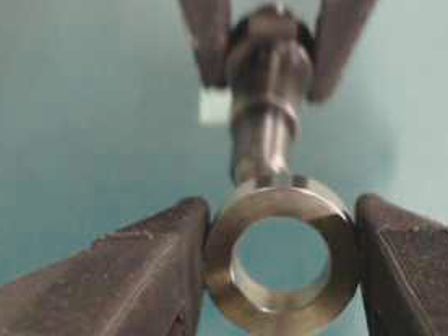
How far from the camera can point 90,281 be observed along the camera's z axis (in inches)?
4.29

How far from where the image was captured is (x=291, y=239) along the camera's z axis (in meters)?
0.263

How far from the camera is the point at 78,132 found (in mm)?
277

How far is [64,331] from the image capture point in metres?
0.091

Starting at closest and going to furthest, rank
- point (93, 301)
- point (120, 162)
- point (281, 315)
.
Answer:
point (93, 301) < point (281, 315) < point (120, 162)

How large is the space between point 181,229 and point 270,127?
4.5 cm

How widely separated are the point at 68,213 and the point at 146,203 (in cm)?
2.0

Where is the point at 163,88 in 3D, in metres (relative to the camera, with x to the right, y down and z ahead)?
(-0.017, -0.022, 0.284)

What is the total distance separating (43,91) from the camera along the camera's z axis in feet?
0.925

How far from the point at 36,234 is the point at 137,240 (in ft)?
0.460

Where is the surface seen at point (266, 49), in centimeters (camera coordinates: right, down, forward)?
(0.8, -2.2, 19.0)

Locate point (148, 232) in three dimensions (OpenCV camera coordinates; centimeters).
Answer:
(-1.0, 0.8, 13.5)

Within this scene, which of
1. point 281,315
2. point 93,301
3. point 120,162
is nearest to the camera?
point 93,301

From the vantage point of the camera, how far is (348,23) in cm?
18.9

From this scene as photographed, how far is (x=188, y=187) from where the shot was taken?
27.1 cm

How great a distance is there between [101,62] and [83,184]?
0.037 metres

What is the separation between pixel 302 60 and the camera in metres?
0.191

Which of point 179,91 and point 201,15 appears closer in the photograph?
point 201,15

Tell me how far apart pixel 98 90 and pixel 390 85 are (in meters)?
0.081

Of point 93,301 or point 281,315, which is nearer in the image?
point 93,301

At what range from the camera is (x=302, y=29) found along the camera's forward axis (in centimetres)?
19.5

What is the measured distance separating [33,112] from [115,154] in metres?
0.025

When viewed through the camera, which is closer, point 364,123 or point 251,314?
point 251,314
